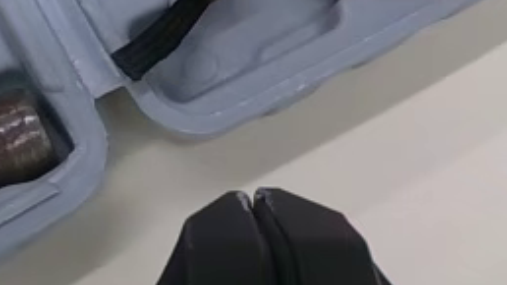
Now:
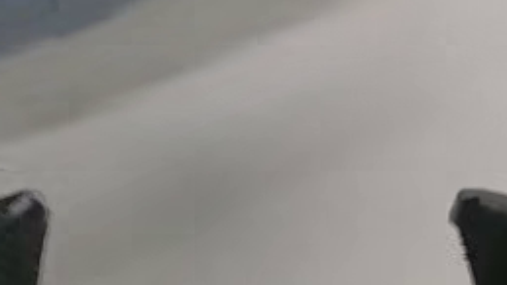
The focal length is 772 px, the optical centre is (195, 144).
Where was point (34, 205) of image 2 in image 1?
on the gripper
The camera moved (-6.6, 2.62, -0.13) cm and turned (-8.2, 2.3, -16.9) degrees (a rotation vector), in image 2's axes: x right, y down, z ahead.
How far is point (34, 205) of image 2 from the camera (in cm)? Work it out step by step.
Match in image 1: it moves with the camera, so can't triangulate
Depth ~ 10.3 cm
